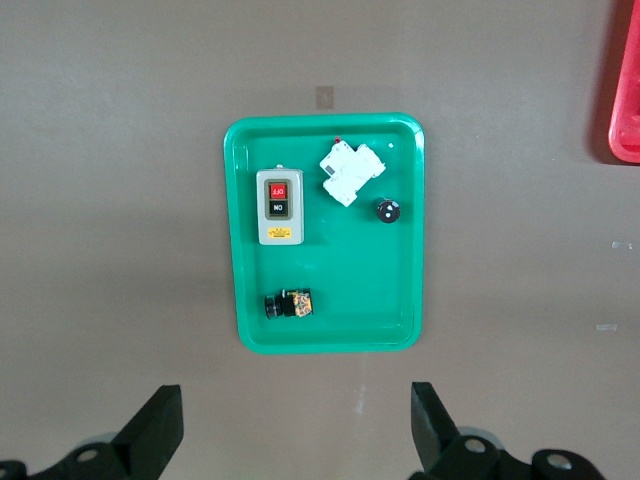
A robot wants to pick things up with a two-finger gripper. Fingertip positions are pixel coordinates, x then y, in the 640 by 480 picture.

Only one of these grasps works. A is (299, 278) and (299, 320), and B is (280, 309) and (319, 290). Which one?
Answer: A

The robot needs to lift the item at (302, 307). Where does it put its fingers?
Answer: [[279, 324], [300, 273]]

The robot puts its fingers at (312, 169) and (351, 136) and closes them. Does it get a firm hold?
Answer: Yes

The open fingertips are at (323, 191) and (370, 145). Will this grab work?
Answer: Yes

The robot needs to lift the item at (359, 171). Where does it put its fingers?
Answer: [[337, 205], [351, 140]]

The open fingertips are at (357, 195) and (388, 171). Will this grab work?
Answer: No

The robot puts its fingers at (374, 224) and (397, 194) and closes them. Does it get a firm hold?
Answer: Yes

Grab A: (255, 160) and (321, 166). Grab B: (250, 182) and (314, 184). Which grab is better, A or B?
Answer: B

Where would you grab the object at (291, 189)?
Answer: [[253, 204], [311, 204]]

